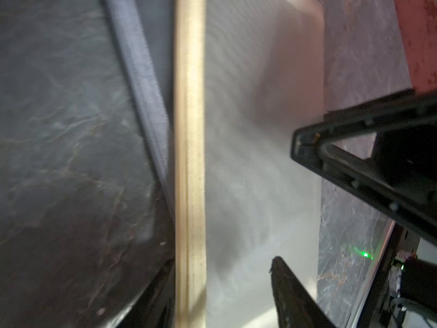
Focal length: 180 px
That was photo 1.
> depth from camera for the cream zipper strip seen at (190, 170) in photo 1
That's 9.5 centimeters.
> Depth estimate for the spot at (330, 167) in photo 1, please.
I'd estimate 8.9 centimeters.
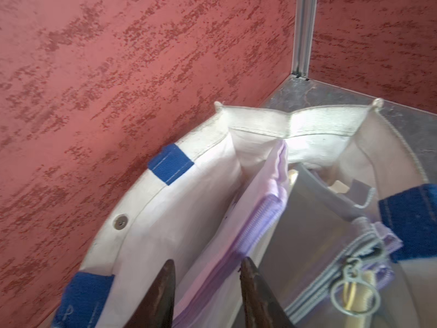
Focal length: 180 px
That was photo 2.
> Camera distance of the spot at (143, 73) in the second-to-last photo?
9.9 centimeters from the camera.
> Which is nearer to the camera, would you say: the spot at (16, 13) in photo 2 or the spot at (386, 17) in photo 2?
The spot at (16, 13) in photo 2, it seems.
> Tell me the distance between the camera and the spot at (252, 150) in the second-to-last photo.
The spot at (252, 150) in the second-to-last photo sits about 13.3 centimeters away.
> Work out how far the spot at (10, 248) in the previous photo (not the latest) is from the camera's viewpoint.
The depth is 7.7 centimeters.
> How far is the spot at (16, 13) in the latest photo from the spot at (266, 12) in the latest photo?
About 40.6 centimeters.
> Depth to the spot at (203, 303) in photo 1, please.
It's 8.9 centimeters away.
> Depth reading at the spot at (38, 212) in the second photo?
Close to 26.2 centimeters.
